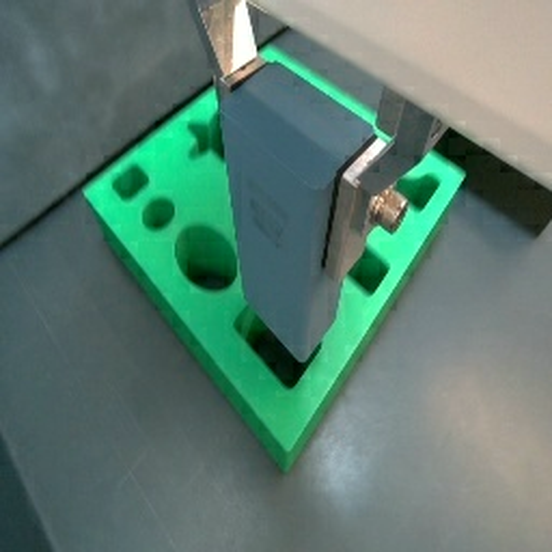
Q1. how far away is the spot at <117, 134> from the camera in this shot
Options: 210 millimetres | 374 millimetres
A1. 374 millimetres

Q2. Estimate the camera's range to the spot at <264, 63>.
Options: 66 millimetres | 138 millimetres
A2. 138 millimetres

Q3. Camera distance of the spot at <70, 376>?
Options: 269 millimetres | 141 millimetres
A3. 269 millimetres

